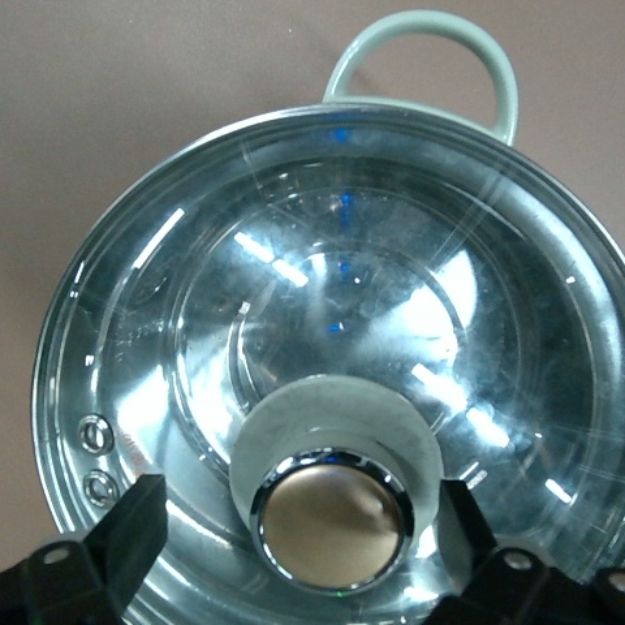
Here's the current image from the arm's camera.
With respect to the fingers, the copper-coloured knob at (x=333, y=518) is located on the right.
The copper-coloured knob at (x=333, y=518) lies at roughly 0.14 m from the camera.
